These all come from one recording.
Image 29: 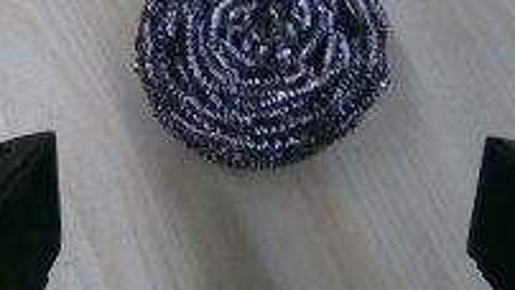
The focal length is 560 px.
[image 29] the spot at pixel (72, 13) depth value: 0.155 m
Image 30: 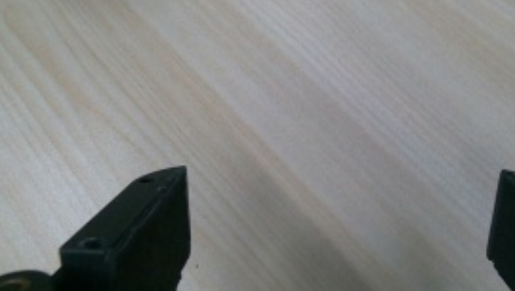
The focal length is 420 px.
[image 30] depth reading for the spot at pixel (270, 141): 0.143 m
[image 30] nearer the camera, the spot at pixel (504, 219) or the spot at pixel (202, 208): The spot at pixel (504, 219)
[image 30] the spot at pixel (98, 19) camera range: 0.166 m
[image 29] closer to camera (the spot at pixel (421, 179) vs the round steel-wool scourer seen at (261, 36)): The round steel-wool scourer seen at (261, 36)
